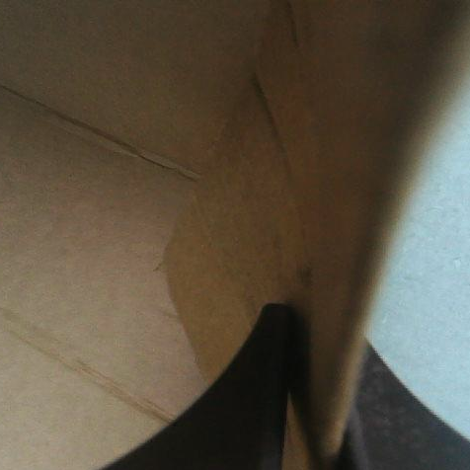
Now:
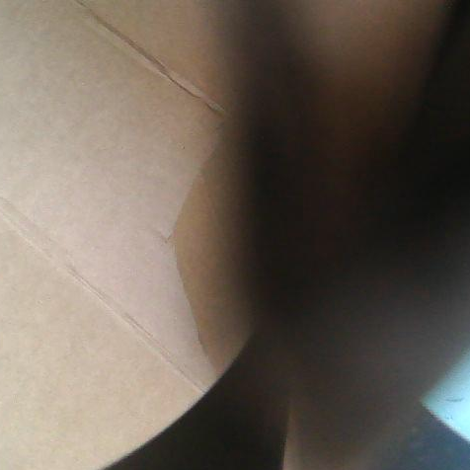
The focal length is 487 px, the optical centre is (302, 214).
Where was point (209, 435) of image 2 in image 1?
on the gripper
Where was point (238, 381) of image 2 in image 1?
on the gripper
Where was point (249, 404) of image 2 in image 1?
on the gripper
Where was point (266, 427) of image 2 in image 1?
on the gripper
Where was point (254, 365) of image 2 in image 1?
on the gripper
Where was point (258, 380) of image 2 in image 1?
on the gripper
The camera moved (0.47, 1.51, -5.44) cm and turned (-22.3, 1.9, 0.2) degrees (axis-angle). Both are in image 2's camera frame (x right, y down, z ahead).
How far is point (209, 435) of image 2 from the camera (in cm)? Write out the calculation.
Match in image 1: it moves with the camera, so can't triangulate
Depth ~ 6.8 cm
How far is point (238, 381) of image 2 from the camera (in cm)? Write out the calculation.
Match in image 1: it moves with the camera, so can't triangulate
Depth ~ 8.4 cm
